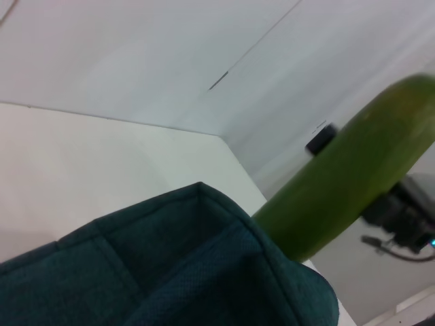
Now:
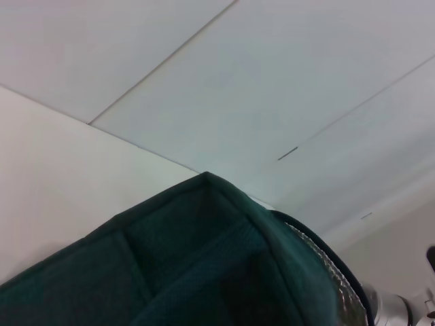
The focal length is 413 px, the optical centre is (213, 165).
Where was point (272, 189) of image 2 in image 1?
[212, 120]
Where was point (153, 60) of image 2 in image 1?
out of view
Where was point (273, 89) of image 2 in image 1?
[176, 12]
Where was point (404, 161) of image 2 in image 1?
[348, 65]
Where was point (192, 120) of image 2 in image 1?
[85, 65]
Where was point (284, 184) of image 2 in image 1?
[224, 113]
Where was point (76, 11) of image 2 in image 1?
out of view
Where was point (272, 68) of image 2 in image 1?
out of view
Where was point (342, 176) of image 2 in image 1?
[285, 92]
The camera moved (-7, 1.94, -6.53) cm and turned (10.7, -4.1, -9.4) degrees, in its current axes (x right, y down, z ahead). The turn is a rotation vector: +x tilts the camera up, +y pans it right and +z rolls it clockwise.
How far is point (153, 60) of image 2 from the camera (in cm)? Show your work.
Match in image 1: out of view, so can't triangulate
Depth: about 45.4 cm
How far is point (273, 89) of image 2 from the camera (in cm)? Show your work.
Match in image 1: (176, 12)
Lens distortion: small
With the camera's turn undone = (176, 12) rotated by (-10.7, 4.1, 9.4) degrees = (225, 93)
Disparity in x = 225 - 273 = -48 px
Pixels from centre = 225 - 213 = 12 px
Depth = (focal length * move right - pixels from centre * move ahead) / disparity = (413 * (-7) - 12 * (-6.53)) / (-48) = (-2891 - (-78.36)) / (-48) = -2812.64 / (-48) = 58.6 cm
